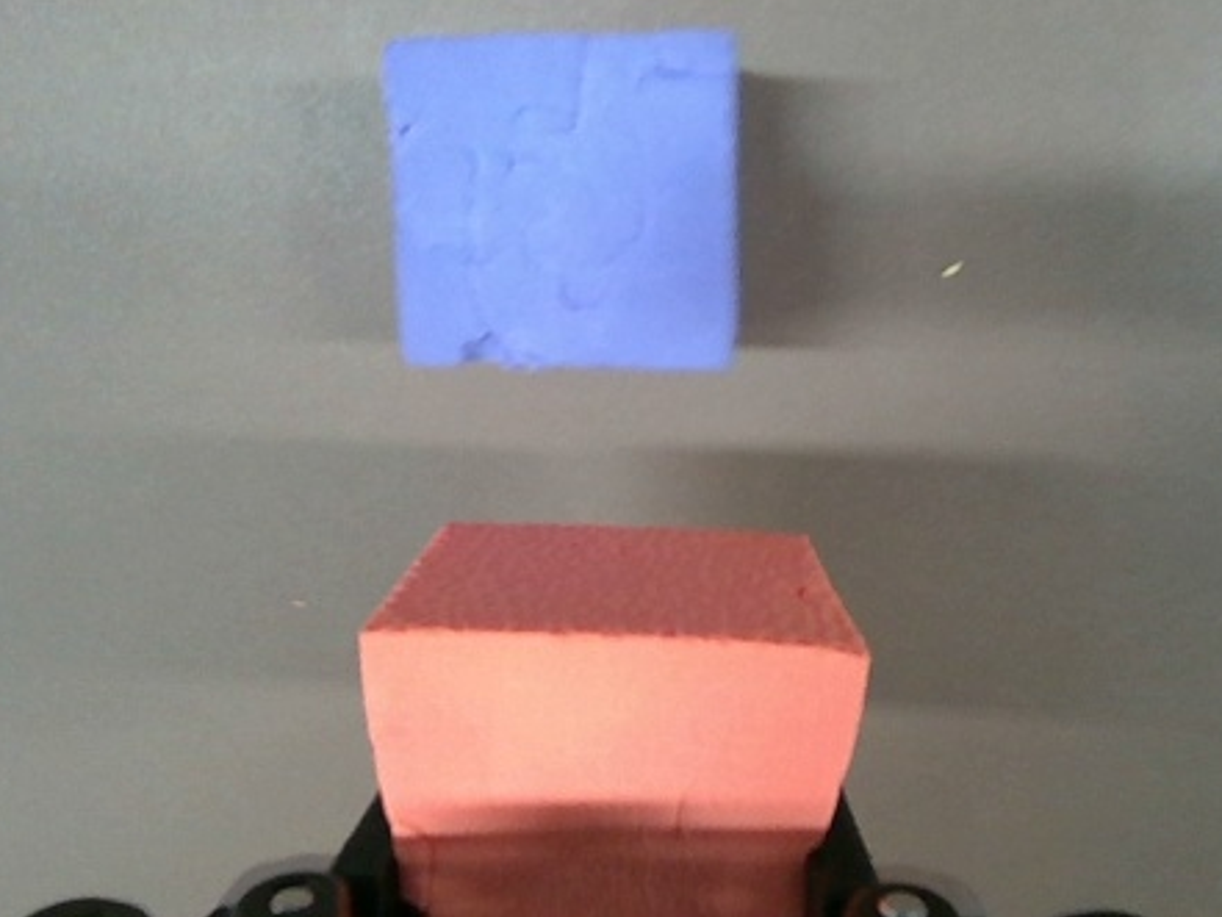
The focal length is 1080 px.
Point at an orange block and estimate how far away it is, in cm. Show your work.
Pixel: (616, 710)
Edges: (389, 810), (829, 810)
Size in the image = 829 - 389 = 440 px
Actual size ≈ 5.3 cm
Depth = focal length * actual size / size in the image = 1080 * 5.3 / 440 = 13.0 cm
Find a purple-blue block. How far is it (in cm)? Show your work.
Pixel: (561, 162)
Edges: (397, 199), (735, 199)
Size in the image = 735 - 397 = 338 px
Actual size ≈ 6.0 cm
Depth = focal length * actual size / size in the image = 1080 * 6.0 / 338 = 19.2 cm
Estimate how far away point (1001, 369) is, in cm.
24.9
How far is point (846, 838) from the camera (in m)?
0.134
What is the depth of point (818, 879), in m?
0.126
